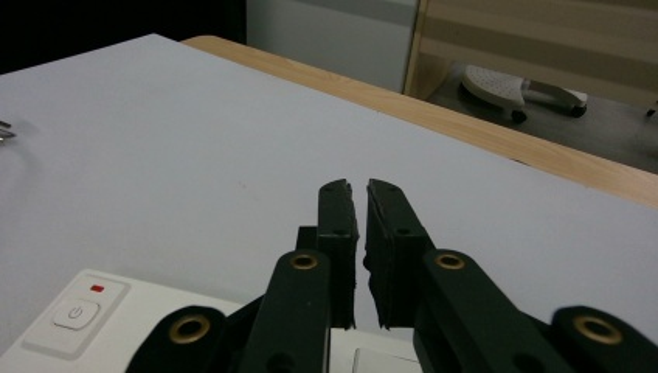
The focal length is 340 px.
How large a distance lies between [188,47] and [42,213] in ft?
1.096

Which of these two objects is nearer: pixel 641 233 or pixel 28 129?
pixel 641 233

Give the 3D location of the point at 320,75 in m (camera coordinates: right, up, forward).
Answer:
(-0.010, 0.157, 0.471)

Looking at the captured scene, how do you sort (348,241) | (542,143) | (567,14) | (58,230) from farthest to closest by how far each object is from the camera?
(567,14), (542,143), (58,230), (348,241)

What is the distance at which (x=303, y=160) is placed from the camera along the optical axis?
0.964ft

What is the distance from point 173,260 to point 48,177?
14.6cm

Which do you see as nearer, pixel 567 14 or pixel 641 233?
pixel 641 233

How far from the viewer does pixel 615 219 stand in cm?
25.4

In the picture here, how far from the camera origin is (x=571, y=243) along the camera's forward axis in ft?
0.769

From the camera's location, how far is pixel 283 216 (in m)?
0.243

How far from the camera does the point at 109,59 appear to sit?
1.457 feet

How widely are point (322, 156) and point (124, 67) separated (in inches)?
12.20

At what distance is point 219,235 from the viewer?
228 mm

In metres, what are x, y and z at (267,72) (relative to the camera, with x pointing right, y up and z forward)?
(-0.084, 0.161, 0.470)

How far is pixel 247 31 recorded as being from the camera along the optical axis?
66.38 inches

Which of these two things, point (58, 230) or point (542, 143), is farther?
point (542, 143)

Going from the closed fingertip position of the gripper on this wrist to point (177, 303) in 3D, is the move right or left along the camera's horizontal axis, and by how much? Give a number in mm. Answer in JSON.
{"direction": "left", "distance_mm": 82}

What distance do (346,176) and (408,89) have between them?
124.0 cm

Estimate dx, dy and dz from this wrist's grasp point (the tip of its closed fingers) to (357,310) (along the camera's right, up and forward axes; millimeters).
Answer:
(8, -62, 80)

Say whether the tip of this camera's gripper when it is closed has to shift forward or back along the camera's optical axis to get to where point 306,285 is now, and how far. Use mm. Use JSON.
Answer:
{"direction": "back", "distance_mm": 49}

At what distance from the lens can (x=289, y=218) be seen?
0.243 metres

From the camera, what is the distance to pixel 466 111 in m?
1.583

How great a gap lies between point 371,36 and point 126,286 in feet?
4.566

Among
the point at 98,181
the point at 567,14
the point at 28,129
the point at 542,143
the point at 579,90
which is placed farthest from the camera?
the point at 579,90

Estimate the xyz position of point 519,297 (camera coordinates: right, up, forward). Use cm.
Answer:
(11.5, -6.6, 20.1)

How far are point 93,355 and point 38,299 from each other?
0.253 feet

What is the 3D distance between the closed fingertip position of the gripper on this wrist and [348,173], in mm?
172
